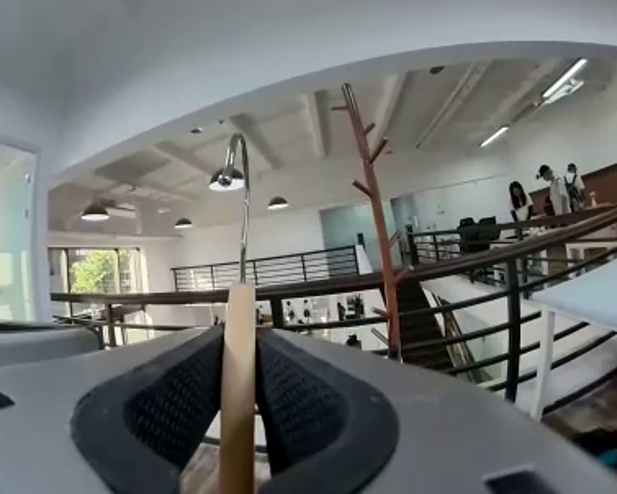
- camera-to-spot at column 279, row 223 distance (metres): 8.06
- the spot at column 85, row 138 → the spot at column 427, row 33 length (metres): 3.16
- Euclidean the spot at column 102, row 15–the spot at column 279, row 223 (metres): 7.04
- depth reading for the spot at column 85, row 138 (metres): 1.67
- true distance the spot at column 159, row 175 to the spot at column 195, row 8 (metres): 5.24
